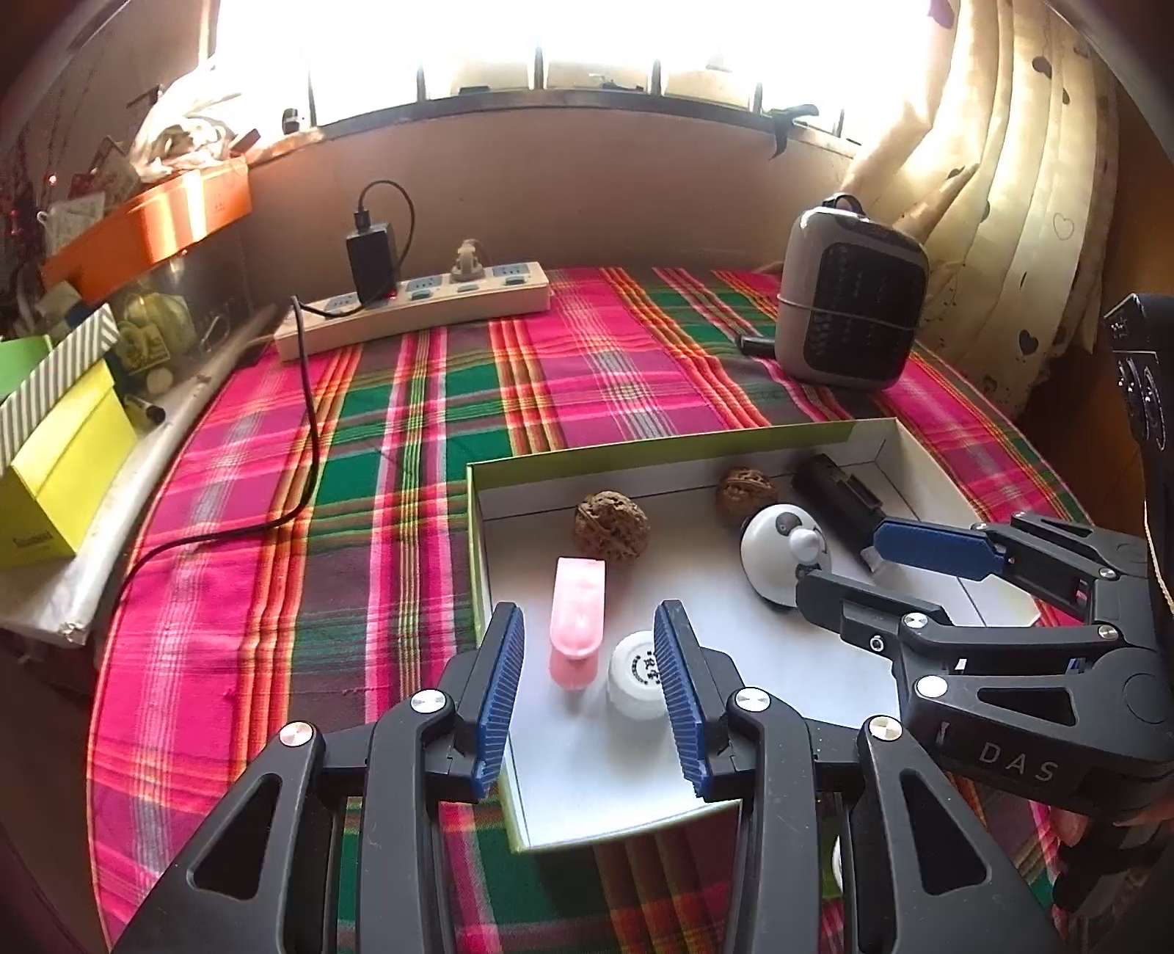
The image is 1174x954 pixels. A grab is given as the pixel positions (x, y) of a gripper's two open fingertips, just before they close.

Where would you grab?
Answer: [[592, 884], [604, 792]]

